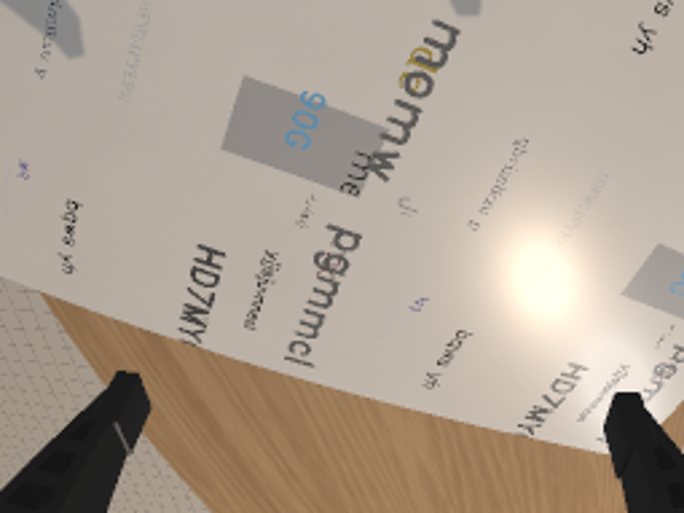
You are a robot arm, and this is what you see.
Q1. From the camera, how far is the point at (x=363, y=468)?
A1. Close to 262 mm.

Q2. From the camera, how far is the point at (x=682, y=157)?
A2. Close to 164 mm.

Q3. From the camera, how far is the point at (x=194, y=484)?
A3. Close to 280 mm.

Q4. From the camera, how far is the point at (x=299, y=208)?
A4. Close to 185 mm.

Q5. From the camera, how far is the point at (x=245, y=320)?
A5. Close to 214 mm.

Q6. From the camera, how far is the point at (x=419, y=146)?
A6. Close to 171 mm.

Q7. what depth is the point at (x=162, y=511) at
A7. Roughly 300 mm from the viewpoint.

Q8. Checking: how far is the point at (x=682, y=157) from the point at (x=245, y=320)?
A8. They're about 160 mm apart.

